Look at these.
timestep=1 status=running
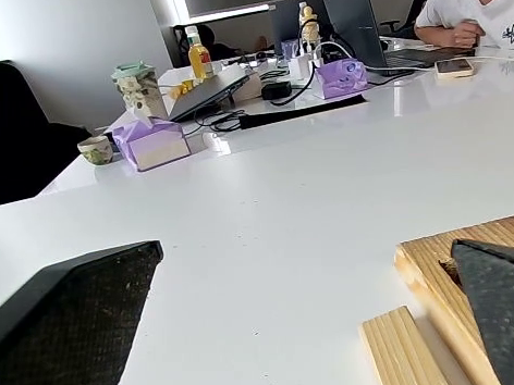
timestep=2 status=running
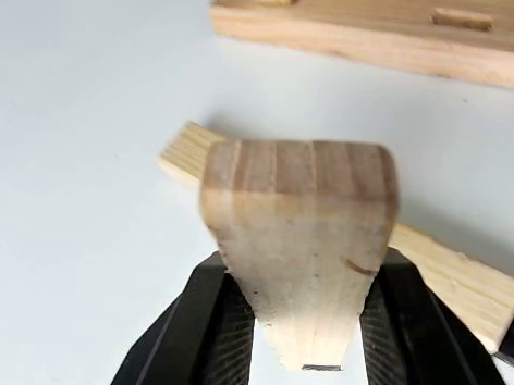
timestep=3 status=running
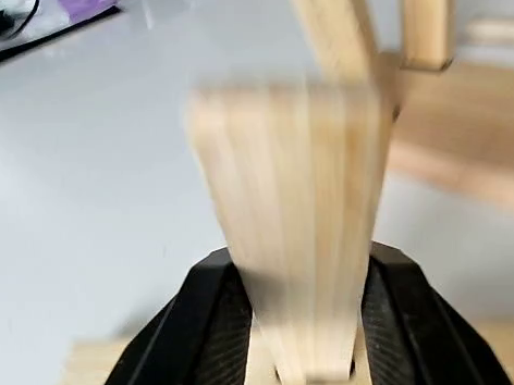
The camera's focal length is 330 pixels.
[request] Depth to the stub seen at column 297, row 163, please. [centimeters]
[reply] 5.5
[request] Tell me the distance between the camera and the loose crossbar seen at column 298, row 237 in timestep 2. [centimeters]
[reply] 5.6
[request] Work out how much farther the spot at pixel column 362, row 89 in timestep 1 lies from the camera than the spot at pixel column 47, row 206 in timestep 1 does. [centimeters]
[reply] 27.5
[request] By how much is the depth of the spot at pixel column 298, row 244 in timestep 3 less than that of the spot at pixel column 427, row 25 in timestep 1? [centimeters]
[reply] 105.7
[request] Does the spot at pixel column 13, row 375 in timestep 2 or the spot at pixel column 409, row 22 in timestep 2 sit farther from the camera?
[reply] spot at pixel column 409, row 22 in timestep 2
